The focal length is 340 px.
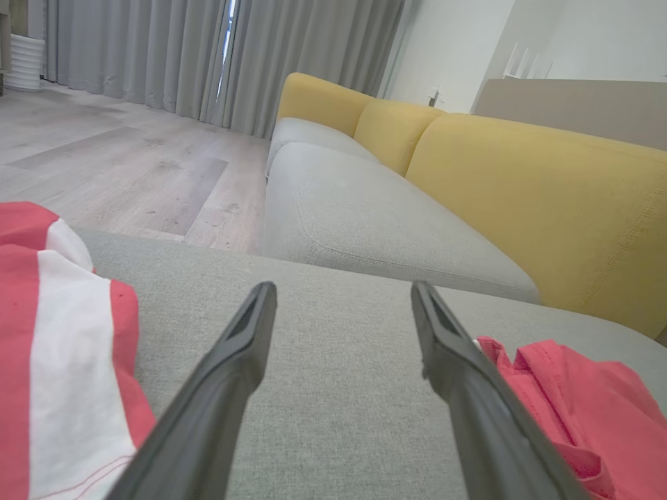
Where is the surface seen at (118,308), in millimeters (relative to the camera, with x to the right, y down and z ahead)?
(-119, 33, 187)

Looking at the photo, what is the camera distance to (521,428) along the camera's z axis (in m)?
0.059

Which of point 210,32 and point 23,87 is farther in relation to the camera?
point 210,32

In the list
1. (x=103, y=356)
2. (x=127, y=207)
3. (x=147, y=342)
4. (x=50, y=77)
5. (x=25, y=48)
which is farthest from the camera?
(x=50, y=77)

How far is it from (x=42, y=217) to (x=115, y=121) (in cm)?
263.2

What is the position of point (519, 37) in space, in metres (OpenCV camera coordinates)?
(0.918, -1.051, 1.661)

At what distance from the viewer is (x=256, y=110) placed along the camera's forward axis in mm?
3363

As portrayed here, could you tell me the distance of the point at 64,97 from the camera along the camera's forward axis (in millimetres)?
2557

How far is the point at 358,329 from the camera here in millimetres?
292

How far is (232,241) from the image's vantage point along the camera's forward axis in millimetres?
1224

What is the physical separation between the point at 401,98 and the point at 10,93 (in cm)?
277.2

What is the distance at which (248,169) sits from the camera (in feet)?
7.177

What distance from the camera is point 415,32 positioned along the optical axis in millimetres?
2791

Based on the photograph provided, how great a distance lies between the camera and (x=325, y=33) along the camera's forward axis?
3.182 m

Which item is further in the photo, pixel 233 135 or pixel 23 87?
pixel 233 135

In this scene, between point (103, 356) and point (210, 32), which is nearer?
point (103, 356)

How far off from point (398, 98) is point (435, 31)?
1.823 ft

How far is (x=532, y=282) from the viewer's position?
29.11 inches

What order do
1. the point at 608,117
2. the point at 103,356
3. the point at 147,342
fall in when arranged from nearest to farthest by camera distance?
the point at 103,356
the point at 147,342
the point at 608,117

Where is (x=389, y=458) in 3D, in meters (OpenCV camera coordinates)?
(0.032, 0.119, 0.186)

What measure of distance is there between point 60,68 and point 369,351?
3961 millimetres

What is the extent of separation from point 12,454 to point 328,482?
137mm

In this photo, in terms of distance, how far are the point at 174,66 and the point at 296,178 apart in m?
2.945
